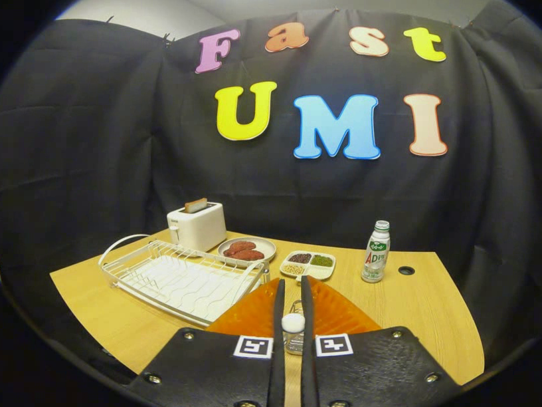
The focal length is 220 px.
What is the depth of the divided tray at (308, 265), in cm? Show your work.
Physical size ≈ 16.3 cm
Edges: (280, 265), (335, 265)
Size in the image = 335 − 280 = 55 px
Depth = focal length × physical size ÷ size in the image = 220 × 16.3 ÷ 55 = 65.2 cm
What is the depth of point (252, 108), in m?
0.863
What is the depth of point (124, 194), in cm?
84.6
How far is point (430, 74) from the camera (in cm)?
65.9
